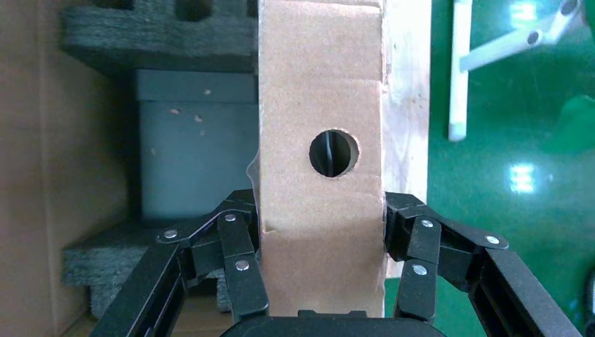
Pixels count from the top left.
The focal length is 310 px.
Operator: Work out how far the spot at pixel 181,217 is from the camera's viewpoint. (Unit: metres)
Robot: Approx. 0.442 m.
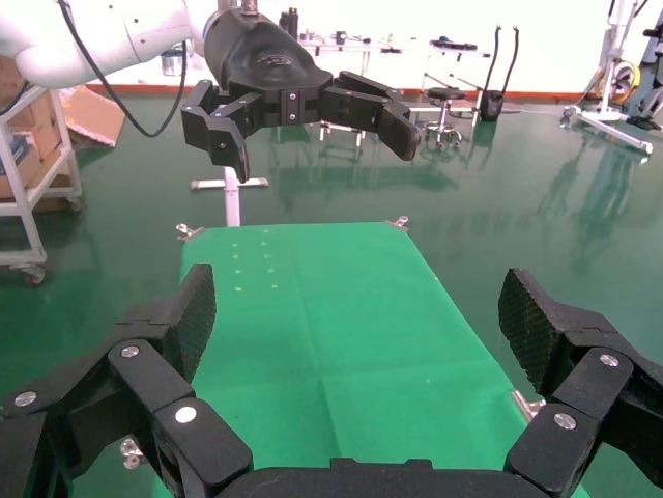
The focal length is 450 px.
Operator: Work out how far the spot at pixel 122,219 is from the camera's viewpoint. (Unit: metres)
Robot: Approx. 2.497 m.
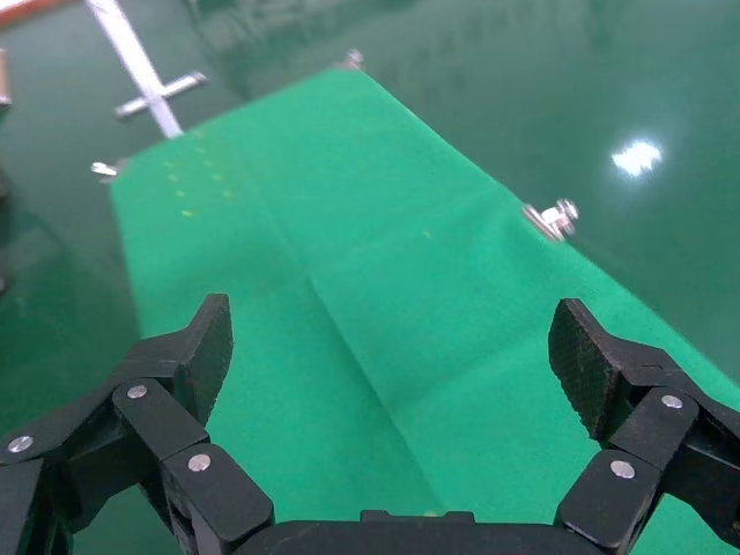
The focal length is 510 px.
Operator: Work out how far the spot at pixel 450,220 is from the camera's viewpoint. (Unit: metres)
Robot: Approx. 0.775 m.
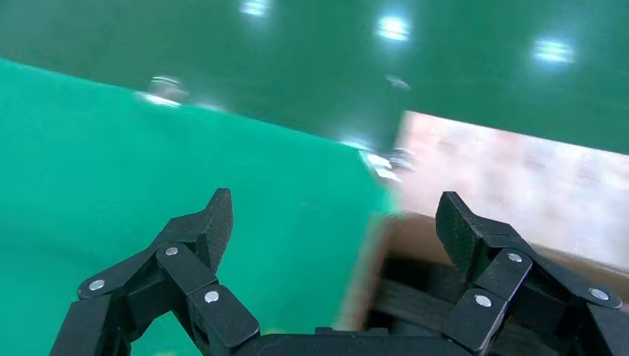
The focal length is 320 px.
Operator: Work out how far the spot at pixel 450,19 is from the camera's viewpoint. (Unit: metres)
Robot: Approx. 0.620 m.
